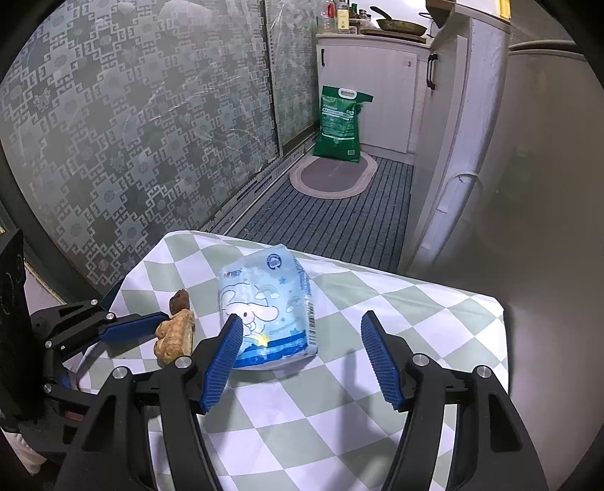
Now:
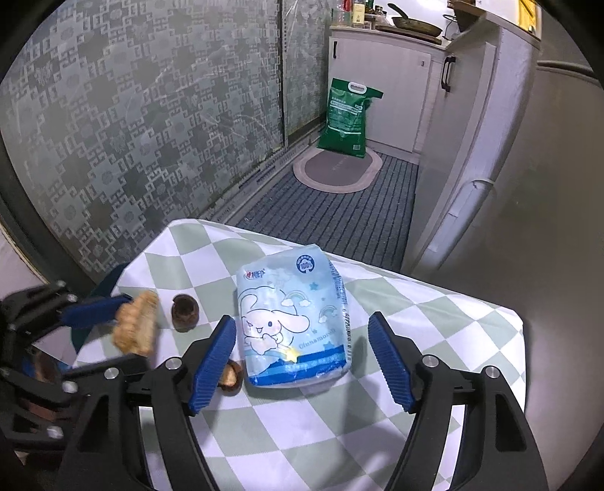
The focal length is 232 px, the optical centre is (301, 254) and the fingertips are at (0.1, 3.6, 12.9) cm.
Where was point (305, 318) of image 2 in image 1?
[274, 308]
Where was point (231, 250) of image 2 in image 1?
[216, 255]
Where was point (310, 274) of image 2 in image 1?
[279, 270]
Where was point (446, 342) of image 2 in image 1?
[414, 328]
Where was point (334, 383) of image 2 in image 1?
[303, 366]
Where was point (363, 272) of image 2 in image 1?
[332, 267]
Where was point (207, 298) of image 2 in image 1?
[197, 297]
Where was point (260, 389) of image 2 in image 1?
[236, 371]
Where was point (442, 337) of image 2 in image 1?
[409, 324]
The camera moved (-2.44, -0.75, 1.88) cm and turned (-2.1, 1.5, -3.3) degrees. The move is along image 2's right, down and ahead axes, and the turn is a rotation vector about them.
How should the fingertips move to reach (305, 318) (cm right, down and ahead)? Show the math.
Same point in image 1: (274, 308)
Lens distortion: small
With the camera's turn undone = (274, 308) rotated by (2.1, -1.5, 3.3) degrees = (265, 297)
Shift in x = 265 - 305 = -40 px
Pixels from centre = 265 - 301 = -36 px
Depth = (focal length * move right - pixels from centre * move ahead) / shift = (232 * (-2.44) - (-36) * 1.88) / (-40) = (-566.08 - (-67.68)) / (-40) = -498.4 / (-40) = 12.5 cm
Right of the camera = (x - centre x) * depth / focal length = (305 - 301) * 12.5 / 232 = 0.2 cm
Down from the camera = (y - centre y) * depth / focal length = (318 - 254) * 12.5 / 232 = 3.4 cm
From the fingertips = (right, down, depth) - fingertips = (0.2, 3.4, 12.5) - (0.1, 3.6, 12.9) = (0.1, -0.2, -0.4) cm
If I closed now, would that point be between the fingertips? yes
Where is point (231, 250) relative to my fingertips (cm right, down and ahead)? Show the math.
Same point in image 1: (216, 255)
Lens distortion: too large to triangulate
Depth by eye ~ 16.4 cm
Right of the camera ~ -5.1 cm
Down from the camera ~ -0.3 cm
From the fingertips = (right, down, depth) - fingertips = (-5.1, -0.3, 16.4) - (0.1, 3.6, 12.9) = (-5.2, -3.9, 3.5) cm
If I closed now, would that point be between the fingertips? no
